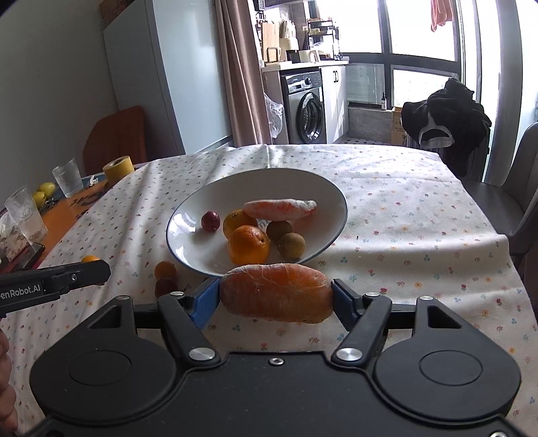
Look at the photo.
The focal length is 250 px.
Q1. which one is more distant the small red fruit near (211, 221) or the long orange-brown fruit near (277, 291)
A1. the small red fruit

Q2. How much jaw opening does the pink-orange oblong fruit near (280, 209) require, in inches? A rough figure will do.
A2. 1 in

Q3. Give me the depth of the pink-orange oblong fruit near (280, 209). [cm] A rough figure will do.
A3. 25 cm

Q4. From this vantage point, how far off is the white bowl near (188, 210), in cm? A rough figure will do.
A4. 31 cm

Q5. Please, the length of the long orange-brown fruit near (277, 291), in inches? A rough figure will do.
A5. 2 in

